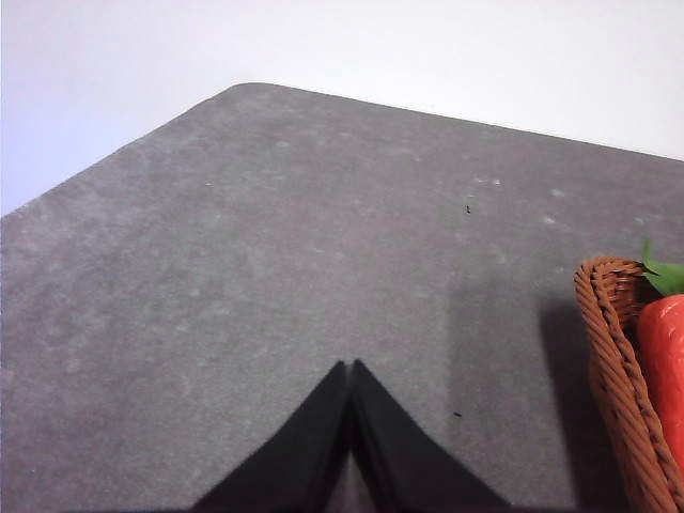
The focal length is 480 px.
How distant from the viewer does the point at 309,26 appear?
2.281 feet

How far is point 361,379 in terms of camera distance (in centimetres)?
11.6

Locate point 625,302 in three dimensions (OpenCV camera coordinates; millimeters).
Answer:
(163, 29, 296)

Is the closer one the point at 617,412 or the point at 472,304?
the point at 617,412

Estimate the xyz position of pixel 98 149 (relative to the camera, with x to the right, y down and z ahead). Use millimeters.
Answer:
(-456, -190, 868)

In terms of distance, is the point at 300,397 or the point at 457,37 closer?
the point at 300,397

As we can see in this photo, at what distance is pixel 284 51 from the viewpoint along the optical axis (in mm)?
720

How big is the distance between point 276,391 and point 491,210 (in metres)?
0.309

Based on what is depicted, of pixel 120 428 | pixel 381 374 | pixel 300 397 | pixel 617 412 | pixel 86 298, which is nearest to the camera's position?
pixel 617 412

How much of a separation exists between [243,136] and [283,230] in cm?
21.0

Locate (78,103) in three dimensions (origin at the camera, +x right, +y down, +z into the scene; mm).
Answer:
(-469, -259, 827)

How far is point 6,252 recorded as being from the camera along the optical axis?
33.6 cm

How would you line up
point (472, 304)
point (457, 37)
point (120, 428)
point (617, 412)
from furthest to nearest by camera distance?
point (457, 37) → point (472, 304) → point (120, 428) → point (617, 412)

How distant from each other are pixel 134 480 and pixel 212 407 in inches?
1.91

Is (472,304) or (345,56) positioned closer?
(472,304)

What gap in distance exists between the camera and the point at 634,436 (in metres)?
0.192

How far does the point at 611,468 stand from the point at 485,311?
12.6cm

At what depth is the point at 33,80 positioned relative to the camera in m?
0.818

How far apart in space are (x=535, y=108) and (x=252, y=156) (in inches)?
16.51

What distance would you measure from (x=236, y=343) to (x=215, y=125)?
0.370m

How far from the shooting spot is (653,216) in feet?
1.714

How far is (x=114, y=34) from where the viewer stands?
75.5cm

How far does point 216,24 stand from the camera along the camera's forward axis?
717mm
